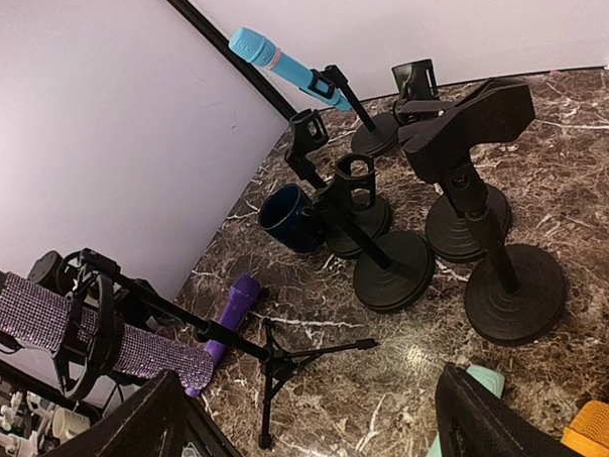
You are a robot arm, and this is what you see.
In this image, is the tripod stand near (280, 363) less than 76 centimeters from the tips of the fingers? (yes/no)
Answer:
yes
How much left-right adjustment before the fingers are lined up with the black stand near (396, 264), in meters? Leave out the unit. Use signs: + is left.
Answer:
-0.103
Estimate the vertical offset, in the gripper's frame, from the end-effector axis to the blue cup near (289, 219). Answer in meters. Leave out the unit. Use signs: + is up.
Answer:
-0.137
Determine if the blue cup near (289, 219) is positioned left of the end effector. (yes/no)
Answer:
yes
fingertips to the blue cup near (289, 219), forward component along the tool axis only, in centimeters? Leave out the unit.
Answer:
39.5
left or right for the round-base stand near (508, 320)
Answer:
right
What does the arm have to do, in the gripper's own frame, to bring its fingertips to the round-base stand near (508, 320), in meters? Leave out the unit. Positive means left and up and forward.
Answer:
[-0.187, -0.123, 0.149]
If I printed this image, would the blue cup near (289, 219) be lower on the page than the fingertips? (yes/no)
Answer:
no
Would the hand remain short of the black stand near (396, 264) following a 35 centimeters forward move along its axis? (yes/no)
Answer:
no
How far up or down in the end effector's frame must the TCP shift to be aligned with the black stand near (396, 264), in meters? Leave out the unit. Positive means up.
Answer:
-0.142
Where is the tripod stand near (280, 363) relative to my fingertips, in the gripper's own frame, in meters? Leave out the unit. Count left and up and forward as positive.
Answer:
[0.038, -0.248, 0.218]
